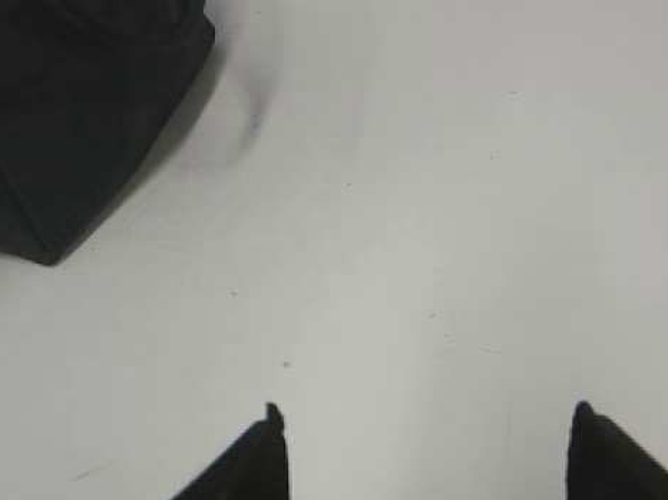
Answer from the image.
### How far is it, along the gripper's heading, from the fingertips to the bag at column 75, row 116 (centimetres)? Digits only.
30.6

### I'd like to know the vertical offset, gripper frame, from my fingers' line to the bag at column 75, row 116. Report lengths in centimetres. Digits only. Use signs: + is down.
-1.3

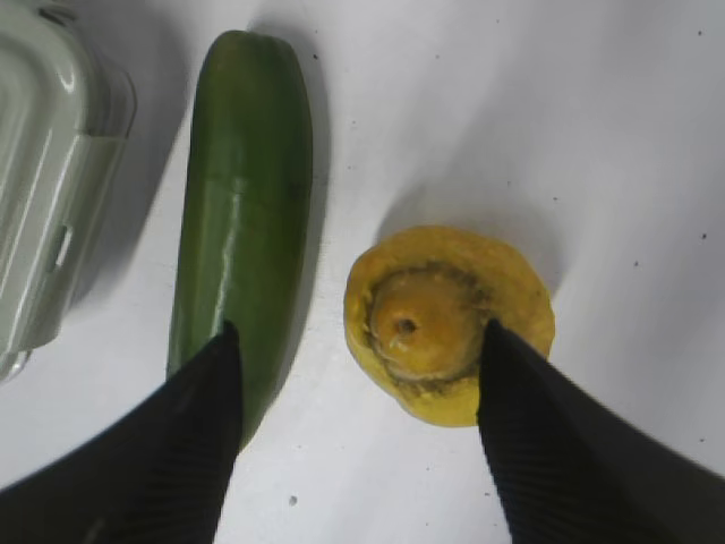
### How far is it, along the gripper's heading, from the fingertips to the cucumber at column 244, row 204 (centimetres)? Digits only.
8.4

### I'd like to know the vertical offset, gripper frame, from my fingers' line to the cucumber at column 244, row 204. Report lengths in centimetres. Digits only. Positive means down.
-0.8

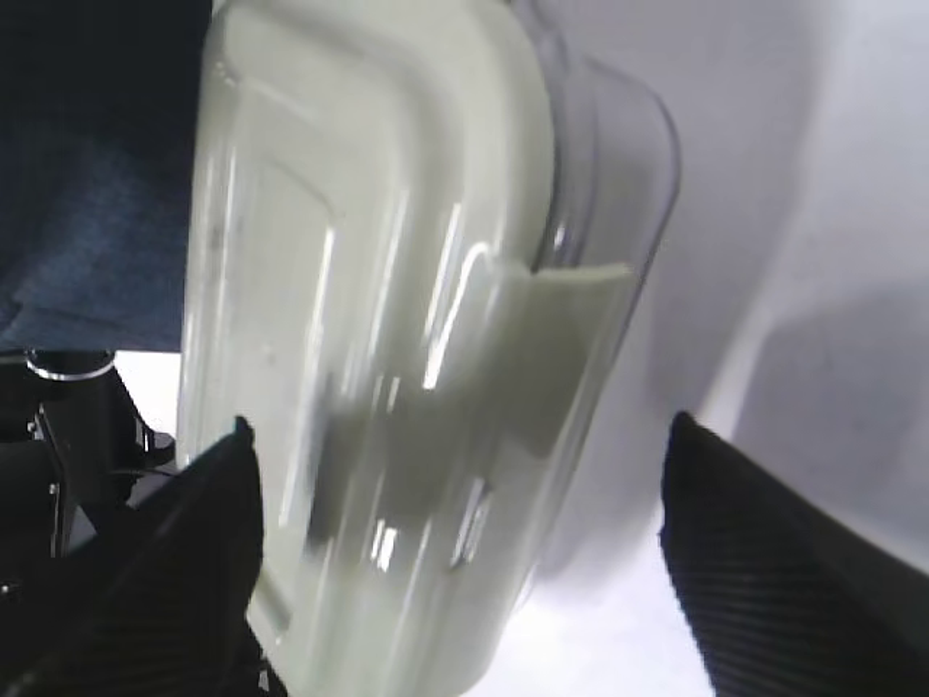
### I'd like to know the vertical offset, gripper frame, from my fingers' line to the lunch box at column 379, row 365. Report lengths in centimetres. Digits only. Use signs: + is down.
-2.3

